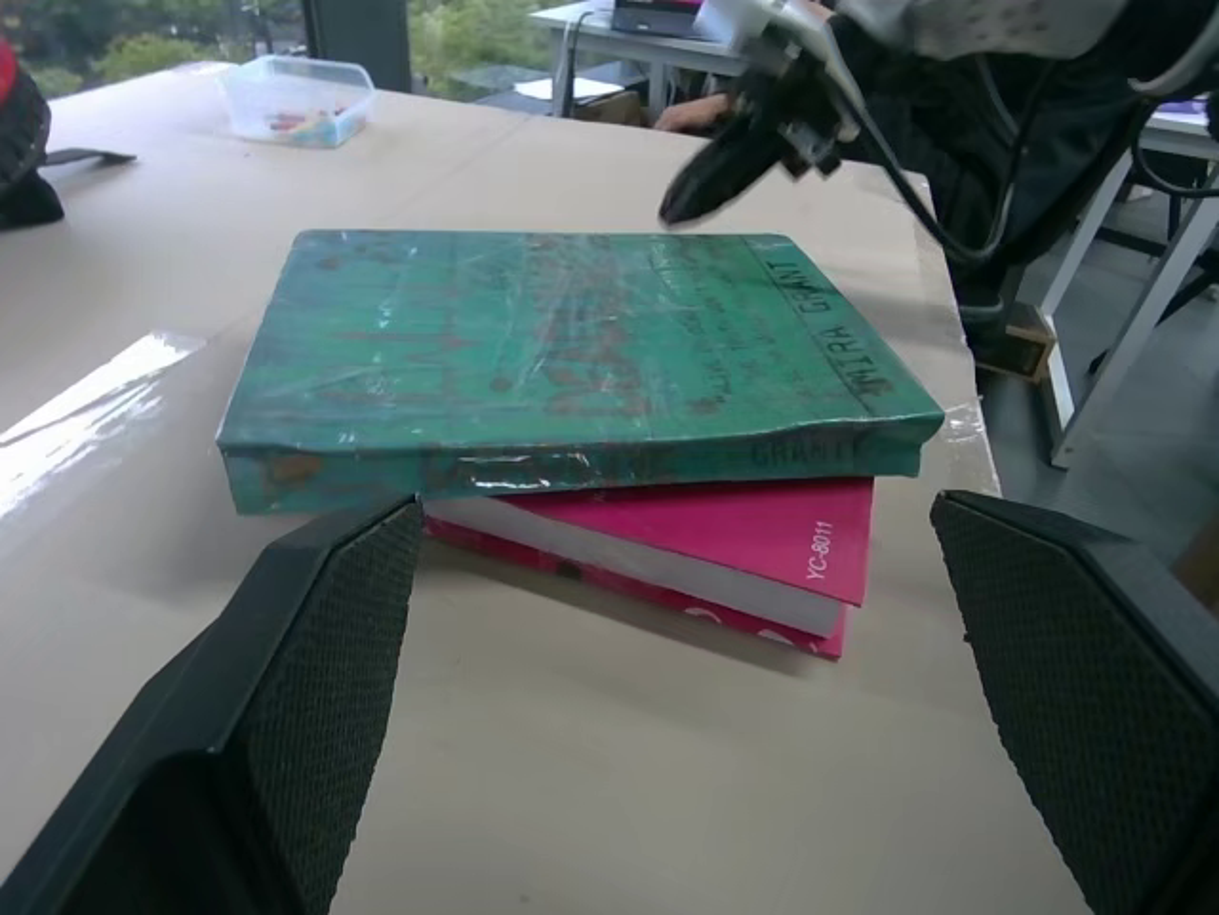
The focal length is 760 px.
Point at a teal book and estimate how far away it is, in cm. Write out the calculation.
Location: (429, 363)
Endpoints: (242, 375), (879, 338)
Size in the image = sqrt((879 - 242)^2 + (375 - 338)^2) = 638 px
True size: about 23.5 cm
Distance = focal length * true size / size in the image = 760 * 23.5 / 638 = 28.0 cm
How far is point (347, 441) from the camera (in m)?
0.22
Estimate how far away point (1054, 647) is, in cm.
7.6
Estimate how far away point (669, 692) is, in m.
0.22
